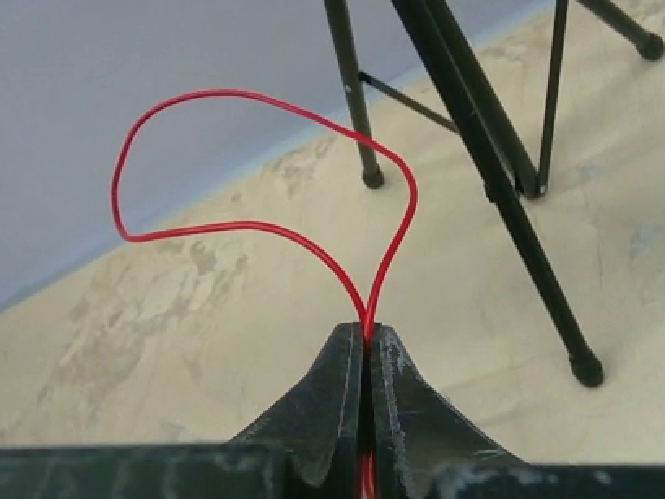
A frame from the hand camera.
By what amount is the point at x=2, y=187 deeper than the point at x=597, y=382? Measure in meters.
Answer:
0.308 m
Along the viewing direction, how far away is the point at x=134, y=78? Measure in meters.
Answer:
0.616 m
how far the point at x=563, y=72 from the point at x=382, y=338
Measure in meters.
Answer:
0.463 m
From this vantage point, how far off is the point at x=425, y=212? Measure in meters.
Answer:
0.534 m
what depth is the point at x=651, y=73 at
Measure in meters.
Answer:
0.478 m
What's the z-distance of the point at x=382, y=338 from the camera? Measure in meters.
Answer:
0.129 m
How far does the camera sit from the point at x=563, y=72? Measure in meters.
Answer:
0.522 m
